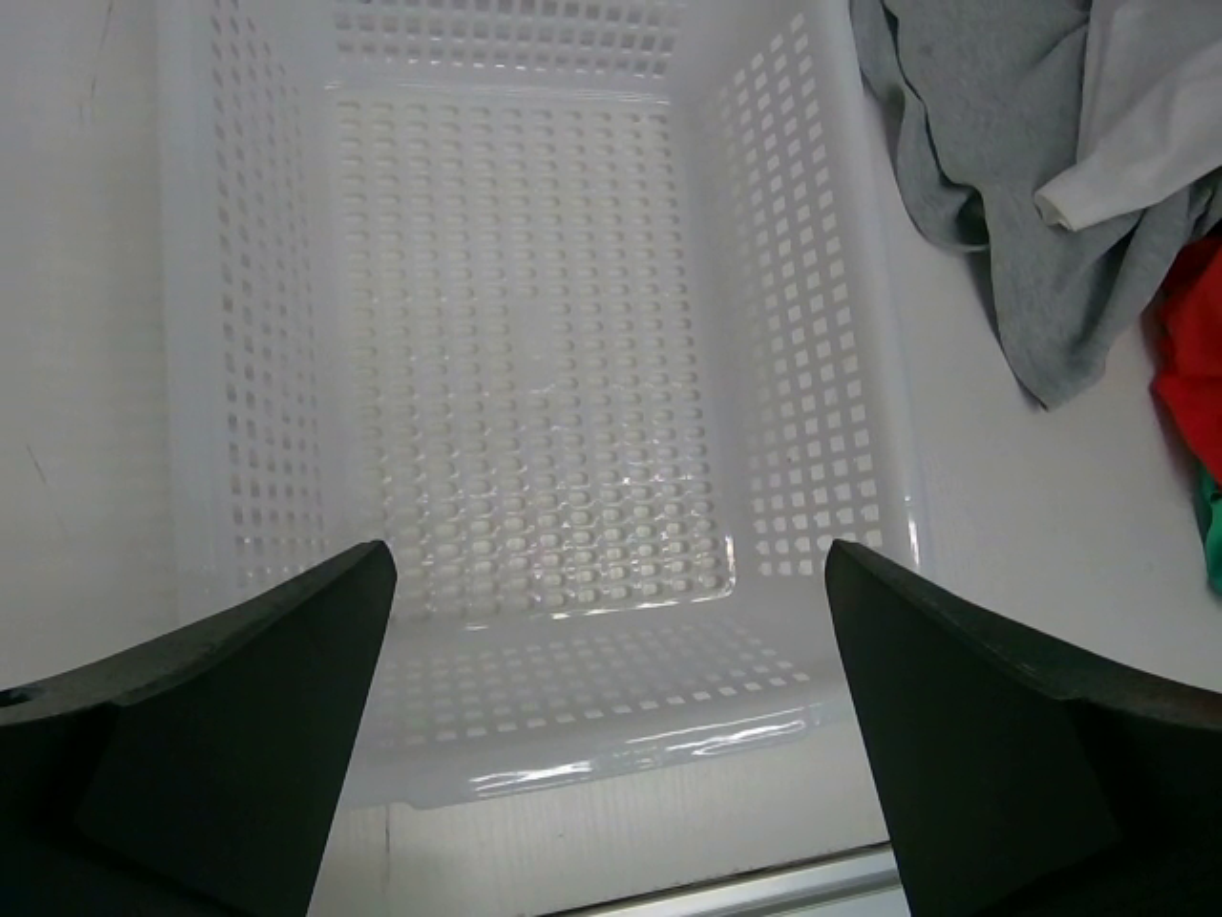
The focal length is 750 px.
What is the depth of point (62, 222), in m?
0.327
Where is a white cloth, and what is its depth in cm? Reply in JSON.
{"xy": [1152, 75], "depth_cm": 45.1}
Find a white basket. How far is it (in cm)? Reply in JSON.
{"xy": [527, 314], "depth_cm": 36.8}
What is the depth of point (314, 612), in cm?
11.2
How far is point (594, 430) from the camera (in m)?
0.369
